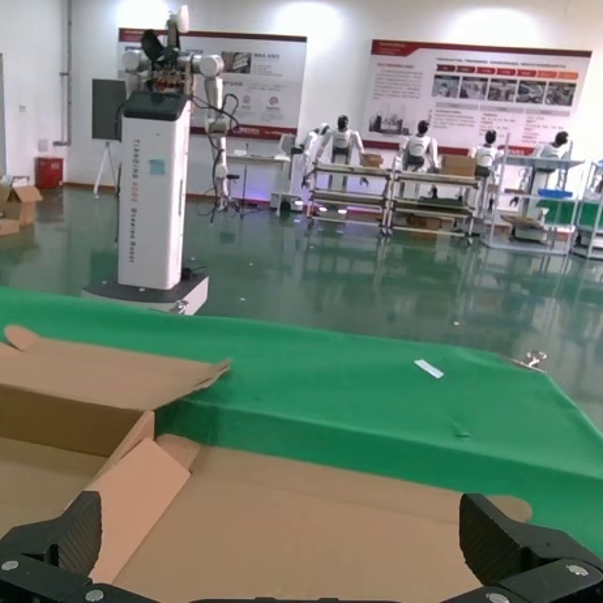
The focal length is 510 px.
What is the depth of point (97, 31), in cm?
631.9
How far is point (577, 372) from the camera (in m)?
2.66
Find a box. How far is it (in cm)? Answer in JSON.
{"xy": [454, 165], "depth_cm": 573.5}
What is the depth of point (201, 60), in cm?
254.7
